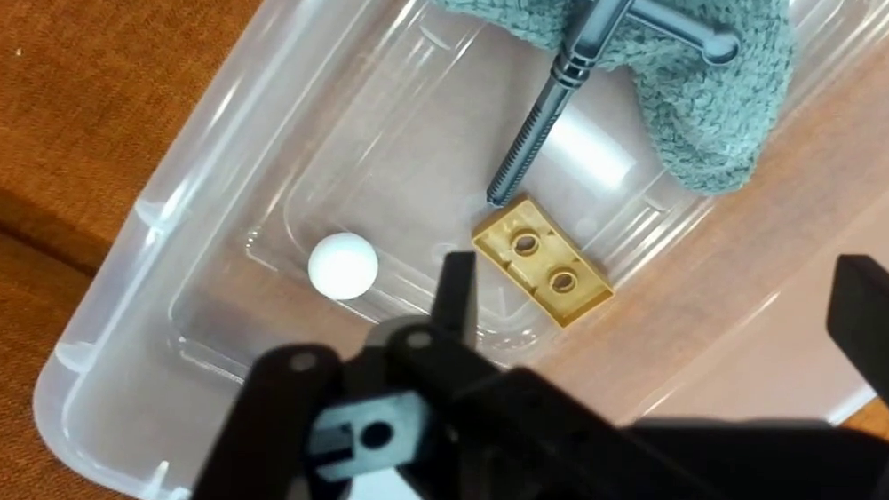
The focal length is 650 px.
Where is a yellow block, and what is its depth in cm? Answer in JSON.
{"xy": [543, 263], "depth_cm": 36.9}
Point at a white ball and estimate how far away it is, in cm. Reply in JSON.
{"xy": [343, 267], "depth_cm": 36.0}
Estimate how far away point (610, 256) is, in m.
0.38
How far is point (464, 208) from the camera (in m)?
0.37
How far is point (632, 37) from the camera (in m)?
0.27
